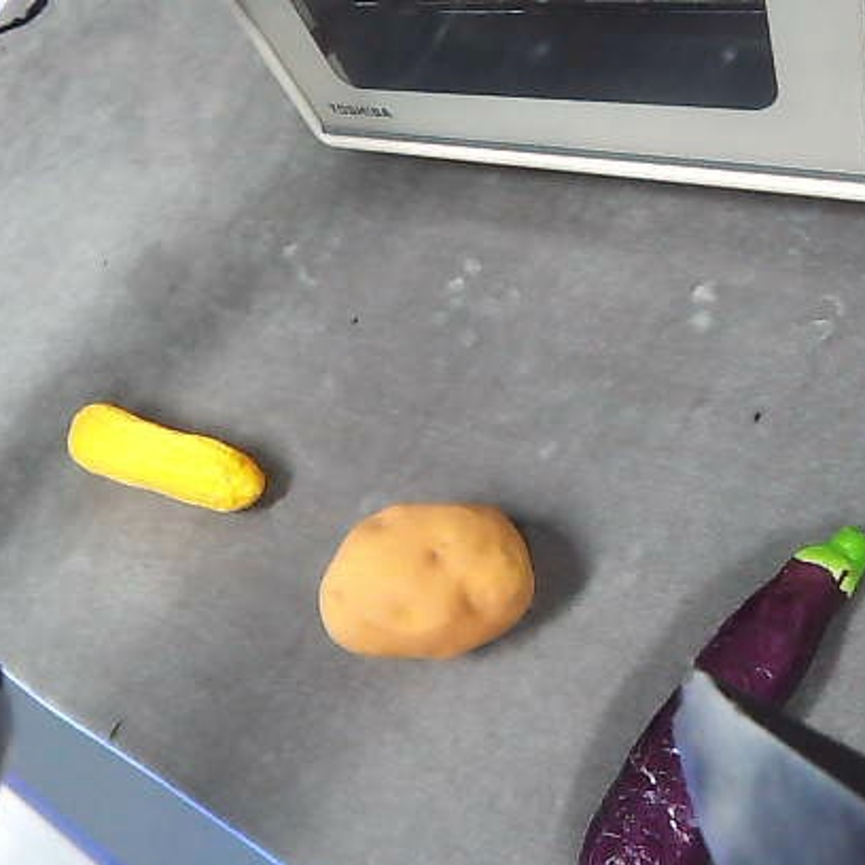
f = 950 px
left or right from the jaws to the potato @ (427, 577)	right
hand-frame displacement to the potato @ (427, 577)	3.1 cm to the right, 8.6 cm down, 21.6 cm forward
